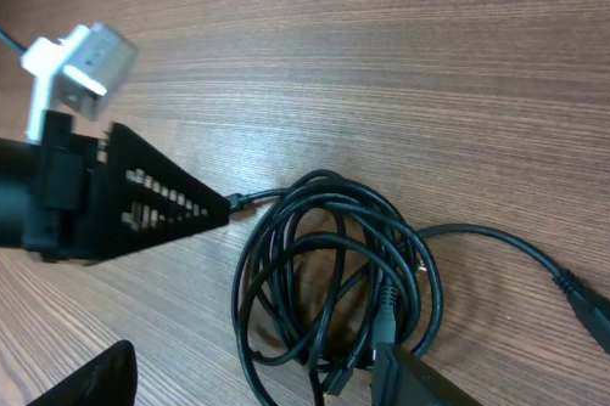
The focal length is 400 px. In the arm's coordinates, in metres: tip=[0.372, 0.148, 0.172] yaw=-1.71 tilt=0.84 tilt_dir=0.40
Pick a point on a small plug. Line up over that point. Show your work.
Small plug: at (600, 316)
Going straight down, the gripper lands at: (405, 340)
Gap right in the image ≈ 0.096 m
Gap up in the image ≈ 0.012 m
Image right, in the arm's axes = (cos(yaw), sin(yaw)) = (cos(-1.71), sin(-1.71)) = (-0.139, -0.990)
Image up, in the arm's axes = (-sin(yaw), cos(yaw)) = (0.990, -0.139)
Move = gap right × image right + gap up × image up = 0.096 × (-0.139, -0.990) + 0.012 × (0.990, -0.139) = (-0.001, -0.097) m
Target = tip + move = (0.372, 0.148) + (-0.001, -0.097) = (0.371, 0.051) m
Distance to move = √((-0.001)² + (-0.097)²) = 0.097 m
Lined up before moving (within 0.02 m)? 0.097 ≥ 0.02, so no
